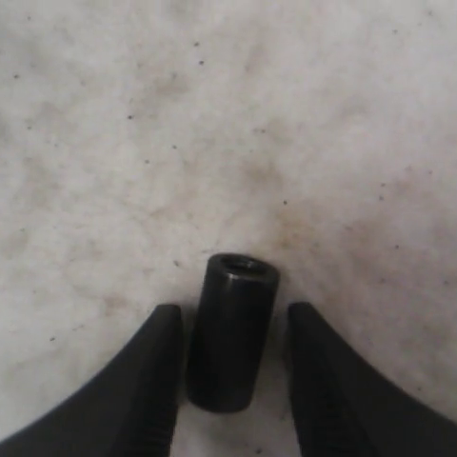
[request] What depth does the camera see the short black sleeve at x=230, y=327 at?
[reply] 4.2 in.
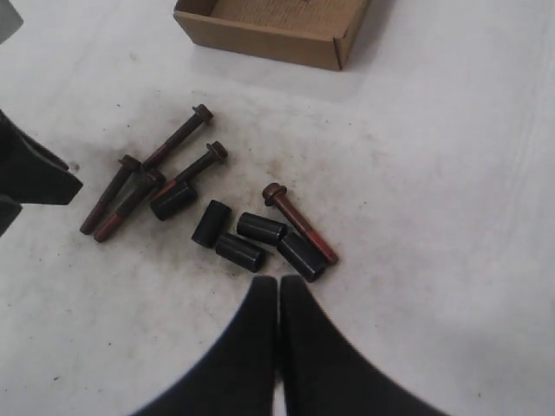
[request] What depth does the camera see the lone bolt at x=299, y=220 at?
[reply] 12.0 in.
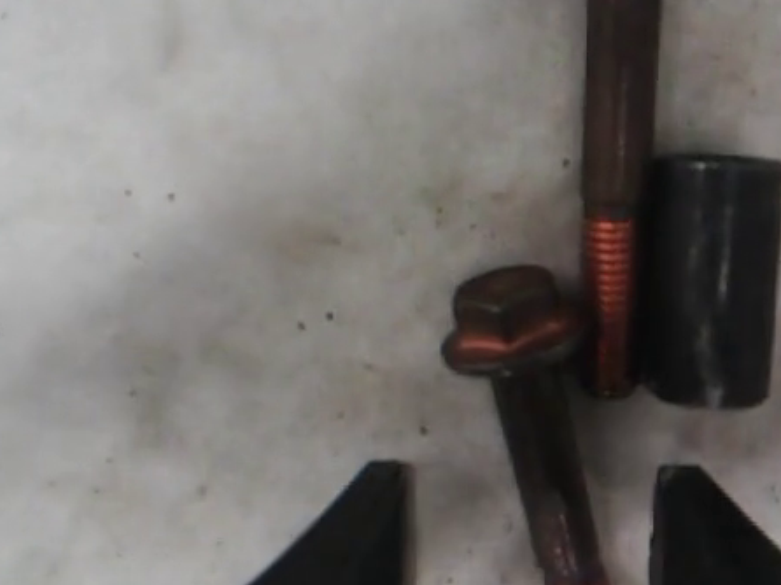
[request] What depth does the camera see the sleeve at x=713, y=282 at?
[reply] 4.5 in.
